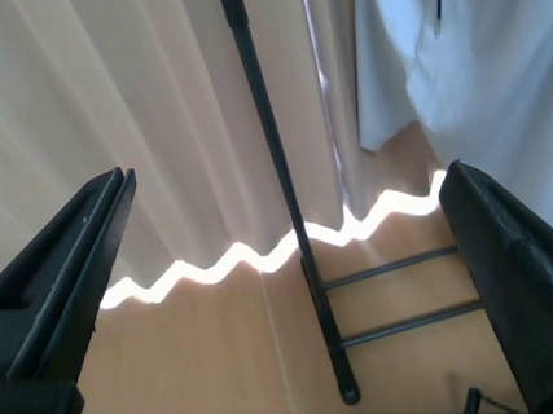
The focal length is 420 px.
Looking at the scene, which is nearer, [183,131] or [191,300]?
[183,131]

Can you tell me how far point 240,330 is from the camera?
108.7cm

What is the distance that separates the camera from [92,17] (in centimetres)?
69.1

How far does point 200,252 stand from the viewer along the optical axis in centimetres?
114.5

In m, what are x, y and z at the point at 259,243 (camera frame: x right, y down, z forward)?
(-0.047, 0.097, 1.121)

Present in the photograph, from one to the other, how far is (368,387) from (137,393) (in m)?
0.562

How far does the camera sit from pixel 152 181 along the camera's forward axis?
93.4 cm

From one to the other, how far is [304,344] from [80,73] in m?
0.765

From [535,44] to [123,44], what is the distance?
623 mm

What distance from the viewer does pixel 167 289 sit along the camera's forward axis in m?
1.215

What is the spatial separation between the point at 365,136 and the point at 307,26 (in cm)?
31.6

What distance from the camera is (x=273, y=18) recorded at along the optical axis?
0.753 m

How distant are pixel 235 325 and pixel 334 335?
27.1cm

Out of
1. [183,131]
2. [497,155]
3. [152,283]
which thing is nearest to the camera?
[497,155]

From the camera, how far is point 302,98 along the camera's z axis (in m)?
0.874

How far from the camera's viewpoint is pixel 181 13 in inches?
27.29

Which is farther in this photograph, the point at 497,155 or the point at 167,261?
the point at 167,261

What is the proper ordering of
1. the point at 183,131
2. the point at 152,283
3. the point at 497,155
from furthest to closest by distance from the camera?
the point at 152,283 > the point at 183,131 > the point at 497,155

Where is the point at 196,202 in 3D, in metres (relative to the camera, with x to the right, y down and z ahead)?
(-0.197, -0.012, 1.018)

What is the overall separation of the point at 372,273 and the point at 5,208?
88.4cm

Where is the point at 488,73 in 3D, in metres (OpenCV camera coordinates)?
(0.267, -0.169, 0.540)

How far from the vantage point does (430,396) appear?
89.2cm

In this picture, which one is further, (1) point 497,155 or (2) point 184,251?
(2) point 184,251
